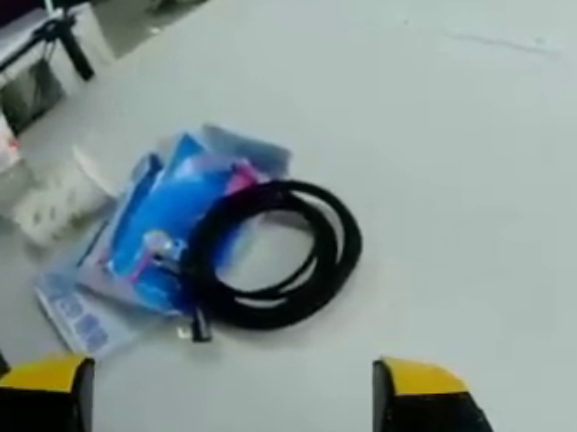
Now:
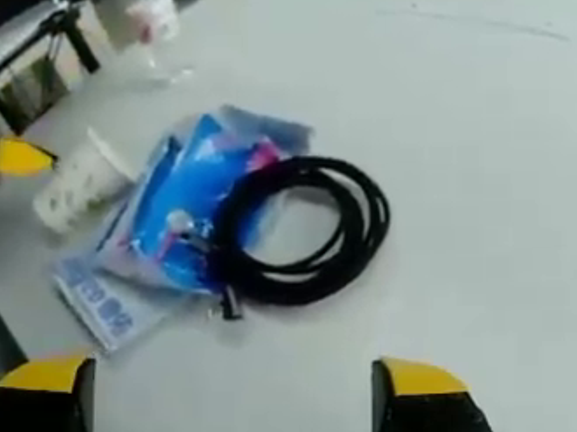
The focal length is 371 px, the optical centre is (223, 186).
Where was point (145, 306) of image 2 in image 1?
[121, 324]
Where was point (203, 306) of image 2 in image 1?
[174, 327]
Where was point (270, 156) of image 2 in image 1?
[248, 178]
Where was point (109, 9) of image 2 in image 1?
[110, 13]
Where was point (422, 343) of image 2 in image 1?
hidden
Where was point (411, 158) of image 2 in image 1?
[391, 183]
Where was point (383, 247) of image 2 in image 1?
[355, 275]
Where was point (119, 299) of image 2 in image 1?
[96, 316]
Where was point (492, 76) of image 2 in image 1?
[481, 97]
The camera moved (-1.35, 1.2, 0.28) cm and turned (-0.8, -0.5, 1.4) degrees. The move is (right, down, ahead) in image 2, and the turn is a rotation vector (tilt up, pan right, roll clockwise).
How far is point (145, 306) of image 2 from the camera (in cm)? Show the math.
Match in image 1: (121, 324)
Lens distortion: too large to triangulate
Depth by eye ~ 22.1 cm
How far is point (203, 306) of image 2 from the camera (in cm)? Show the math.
Match in image 1: (174, 327)
Lens distortion: too large to triangulate
Depth by eye ~ 22.0 cm
